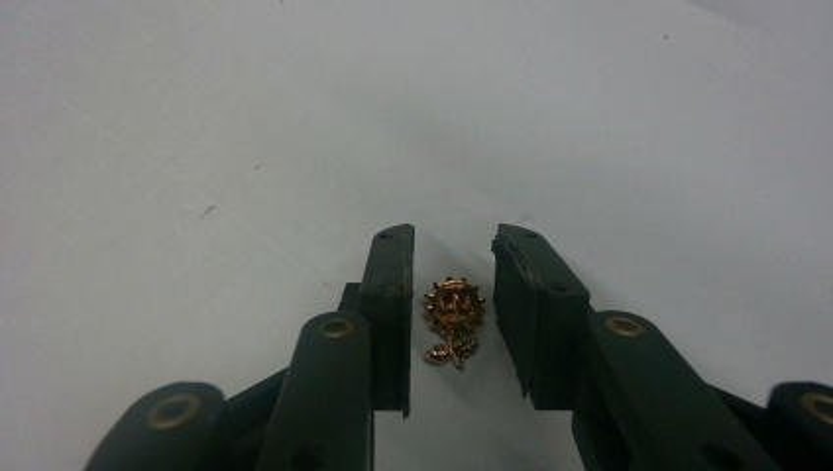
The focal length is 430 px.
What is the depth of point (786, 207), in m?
0.117
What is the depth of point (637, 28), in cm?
14.0
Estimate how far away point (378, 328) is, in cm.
7.2
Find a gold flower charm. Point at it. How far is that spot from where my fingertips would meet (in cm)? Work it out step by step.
Where the fingertips would meet: pixel (449, 260), depth ≈ 11.2 cm
Gold flower charm: pixel (452, 316), depth ≈ 10.6 cm
Ahead = object depth - fingertip depth = 10.6 - 11.2 = -0.6 cm
Right of the fingertips ≈ 0.0 cm
Down from the fingertips ≈ 1.4 cm
Total distance = √(ahead² + right² + down²) = √((-0.6)² + 0.0² + 1.4²) = 1.5 cm
